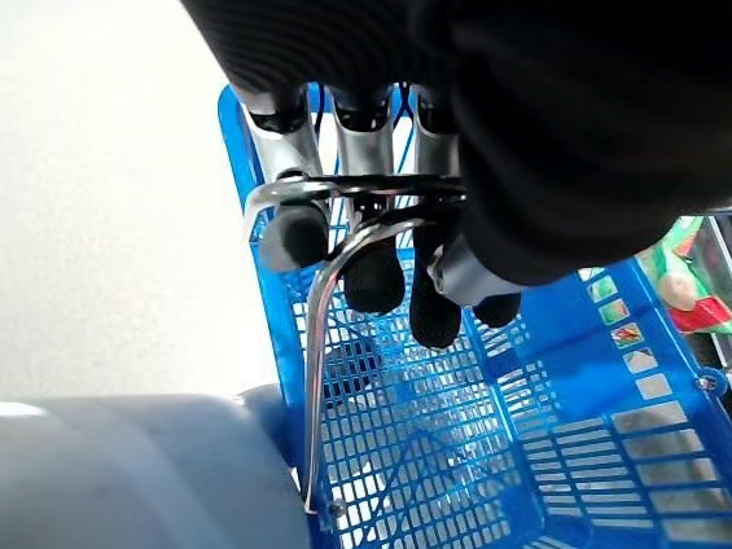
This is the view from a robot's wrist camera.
Prompt: What's the range from the camera to the spot at pixel (x=347, y=295)? Roughly is fine.
Response: about 14 cm

Prompt: What's the range from the camera to the spot at pixel (x=546, y=385)? Roughly is fine.
Response: about 38 cm

Prompt: What's the range from the camera to the spot at pixel (x=386, y=488)? Roughly is fine.
Response: about 35 cm

Prompt: What's the range from the camera to the spot at pixel (x=134, y=57)? Roughly is fine.
Response: about 53 cm

Prompt: What's the range from the camera to the spot at pixel (x=196, y=518)? Roughly is fine.
Response: about 15 cm

Prompt: What's the range from the camera to the spot at pixel (x=362, y=242)? Roughly is fine.
Response: about 12 cm

Prompt: I'd like the distance from the camera to the spot at pixel (x=416, y=320). Roughly is fine.
Response: about 14 cm

